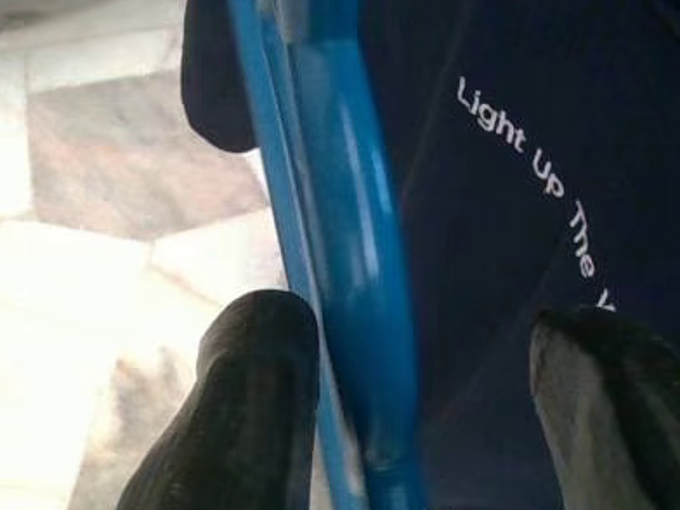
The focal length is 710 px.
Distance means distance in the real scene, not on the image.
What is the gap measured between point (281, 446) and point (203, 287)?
0.83 meters

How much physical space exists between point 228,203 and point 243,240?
56 millimetres

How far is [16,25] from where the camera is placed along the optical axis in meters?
1.01

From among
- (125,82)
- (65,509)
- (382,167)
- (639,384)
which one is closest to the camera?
(639,384)

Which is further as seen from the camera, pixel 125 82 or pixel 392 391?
pixel 125 82

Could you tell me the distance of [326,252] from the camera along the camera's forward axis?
9.2cm

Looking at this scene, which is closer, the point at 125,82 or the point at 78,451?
the point at 78,451

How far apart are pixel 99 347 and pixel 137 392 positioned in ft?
0.24

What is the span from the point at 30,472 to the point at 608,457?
2.659 ft

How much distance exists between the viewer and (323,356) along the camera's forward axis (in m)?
0.10

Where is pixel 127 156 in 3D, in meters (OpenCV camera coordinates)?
(-0.280, -0.129, 0.944)

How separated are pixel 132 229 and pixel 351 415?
84.9 cm

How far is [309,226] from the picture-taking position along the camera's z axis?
93 millimetres

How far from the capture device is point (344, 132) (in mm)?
88

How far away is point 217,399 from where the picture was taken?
0.07 meters

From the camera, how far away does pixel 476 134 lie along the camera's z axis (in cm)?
29.1

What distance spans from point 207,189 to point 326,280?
2.838ft

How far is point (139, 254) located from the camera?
0.89 meters

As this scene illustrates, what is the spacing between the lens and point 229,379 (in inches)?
2.92

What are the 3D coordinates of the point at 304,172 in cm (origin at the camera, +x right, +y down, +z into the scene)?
(-0.4, -1.1, 9.2)

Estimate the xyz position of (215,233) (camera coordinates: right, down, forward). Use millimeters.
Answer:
(-158, -27, 912)

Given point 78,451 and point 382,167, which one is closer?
point 382,167

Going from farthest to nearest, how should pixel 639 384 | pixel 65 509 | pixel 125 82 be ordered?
pixel 125 82
pixel 65 509
pixel 639 384
